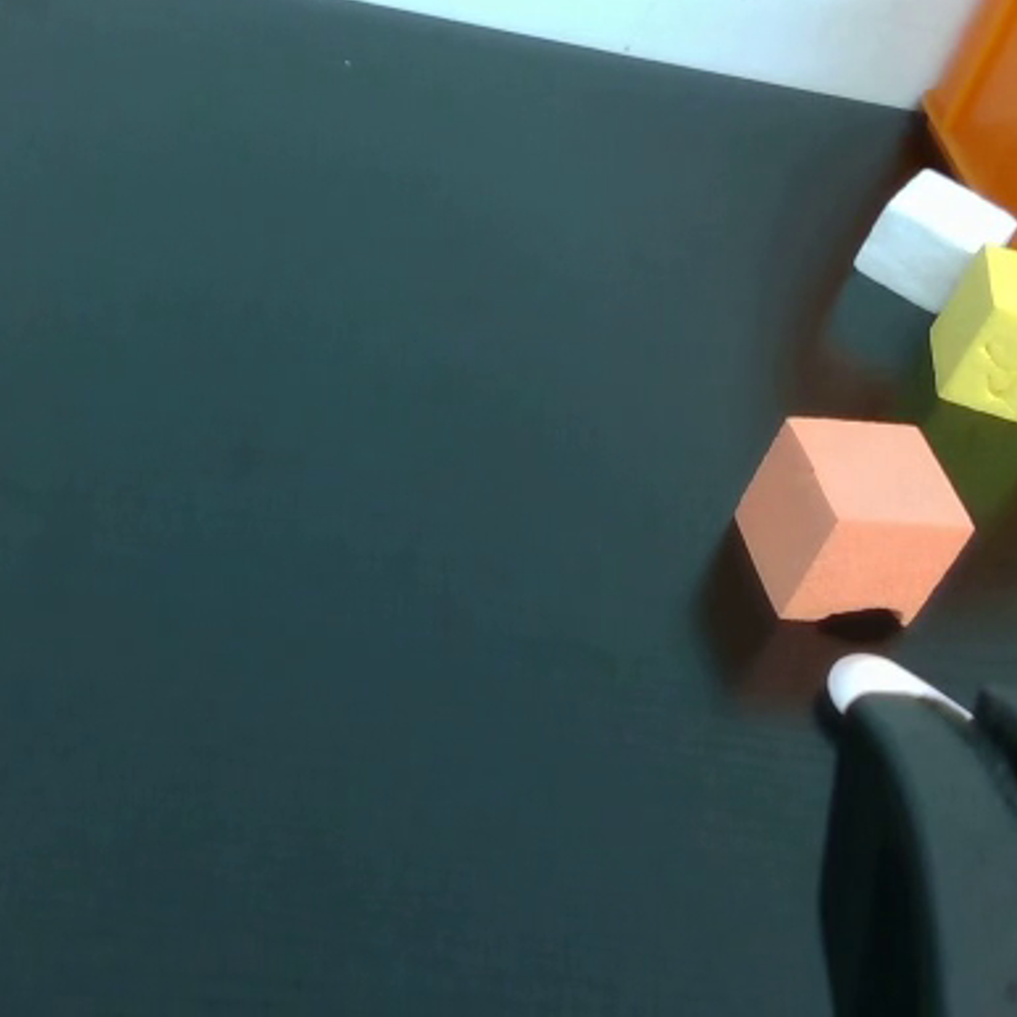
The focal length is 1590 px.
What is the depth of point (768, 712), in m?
0.372
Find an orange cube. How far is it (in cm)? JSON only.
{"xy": [854, 522], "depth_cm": 37.5}
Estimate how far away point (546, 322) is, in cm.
46.9
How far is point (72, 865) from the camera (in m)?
0.305
